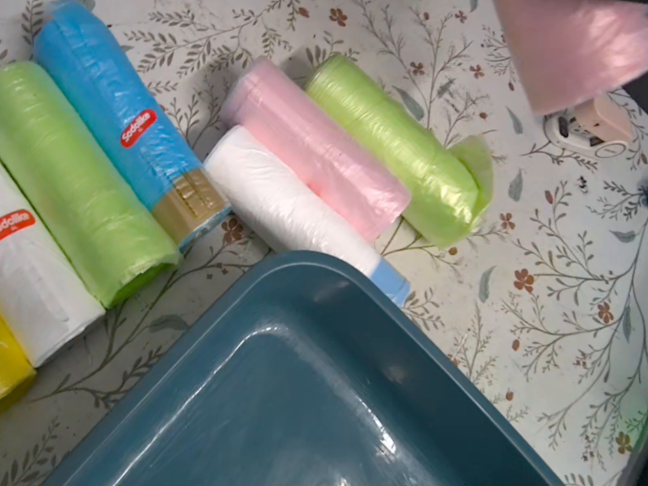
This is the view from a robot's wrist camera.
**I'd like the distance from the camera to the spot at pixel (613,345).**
16.6 in from the camera.

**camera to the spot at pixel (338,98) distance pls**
Depth: 12.6 in.

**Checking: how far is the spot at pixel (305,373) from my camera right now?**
Depth: 11.4 in.

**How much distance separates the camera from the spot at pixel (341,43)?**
Estimated at 15.6 in.

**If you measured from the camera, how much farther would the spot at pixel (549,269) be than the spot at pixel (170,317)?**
My estimate is 6.0 in.

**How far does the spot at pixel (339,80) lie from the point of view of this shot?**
Somewhere near 12.6 in.

